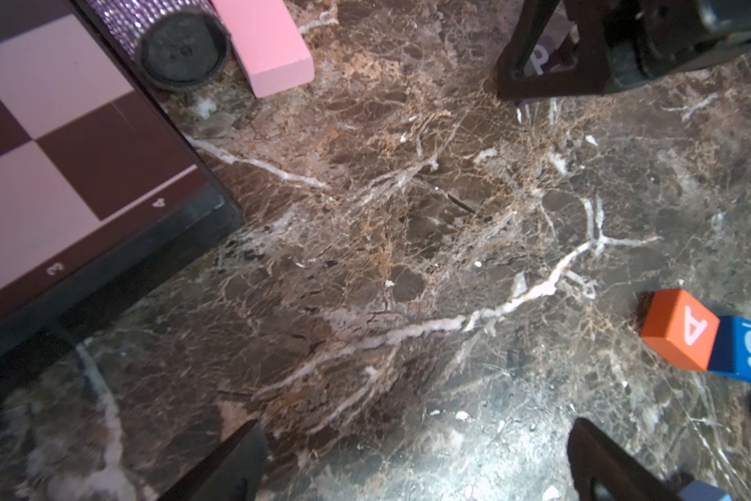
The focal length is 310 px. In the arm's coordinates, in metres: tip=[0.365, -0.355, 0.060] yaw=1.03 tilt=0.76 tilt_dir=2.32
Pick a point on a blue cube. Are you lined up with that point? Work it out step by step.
Blue cube: at (703, 497)
Going straight down, the gripper lands at: (391, 410)
Error right in the picture ≈ 0.153 m
Error up in the picture ≈ -0.042 m
Picture right, in the arm's axes = (cos(yaw), sin(yaw)) = (cos(1.03), sin(1.03)) = (0.515, 0.857)
Picture up, in the arm's axes = (-sin(yaw), cos(yaw)) = (-0.857, 0.515)
Move = error right × picture right + error up × picture up = 0.153 × (0.515, 0.857) + (-0.042) × (-0.857, 0.515) = (0.115, 0.109) m
New position = tip + move = (0.365, -0.355) + (0.115, 0.109) = (0.480, -0.246) m
Distance to move = √(0.115² + 0.109²) = 0.158 m
Lined up (within 0.02 m)? 0.158 ≥ 0.02, so no
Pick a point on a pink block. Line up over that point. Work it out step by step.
Pink block: at (268, 40)
Going straight down, the gripper lands at: (391, 410)
Error right in the picture ≈ -0.061 m
Error up in the picture ≈ 0.146 m
Picture right, in the arm's axes = (cos(yaw), sin(yaw)) = (cos(1.03), sin(1.03)) = (0.515, 0.857)
Picture up, in the arm's axes = (-sin(yaw), cos(yaw)) = (-0.857, 0.515)
Move = error right × picture right + error up × picture up = -0.061 × (0.515, 0.857) + 0.146 × (-0.857, 0.515) = (-0.157, 0.023) m
New position = tip + move = (0.365, -0.355) + (-0.157, 0.023) = (0.208, -0.332) m
Distance to move = √((-0.157)² + 0.023²) = 0.159 m
Lined up to begin with (within 0.02 m)? 0.159 ≥ 0.02, so no
